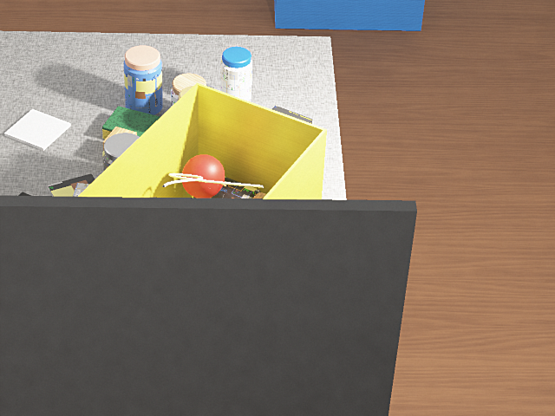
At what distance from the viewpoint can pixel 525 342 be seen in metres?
3.219

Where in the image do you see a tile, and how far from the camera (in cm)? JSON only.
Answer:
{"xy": [37, 129], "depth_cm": 257.6}

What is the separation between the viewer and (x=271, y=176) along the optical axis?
238.5cm

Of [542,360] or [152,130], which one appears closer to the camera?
[152,130]

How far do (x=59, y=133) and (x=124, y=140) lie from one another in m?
0.280

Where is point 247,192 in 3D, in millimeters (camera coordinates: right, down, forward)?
(-53, -27, 2353)

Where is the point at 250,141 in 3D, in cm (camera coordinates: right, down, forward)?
(-4.9, -11.8, 236.1)

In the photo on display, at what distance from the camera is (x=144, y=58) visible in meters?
2.559

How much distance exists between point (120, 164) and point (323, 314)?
0.577 metres

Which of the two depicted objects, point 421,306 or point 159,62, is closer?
point 159,62

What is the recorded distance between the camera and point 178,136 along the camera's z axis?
234.5 cm

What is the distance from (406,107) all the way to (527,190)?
1.582 ft

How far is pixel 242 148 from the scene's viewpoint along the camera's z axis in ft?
7.813

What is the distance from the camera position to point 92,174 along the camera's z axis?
2489 mm

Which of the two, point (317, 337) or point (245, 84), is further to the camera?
point (245, 84)

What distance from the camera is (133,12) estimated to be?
167.80 inches

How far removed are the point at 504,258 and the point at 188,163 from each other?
1.369 meters

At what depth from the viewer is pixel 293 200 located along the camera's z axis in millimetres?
1645
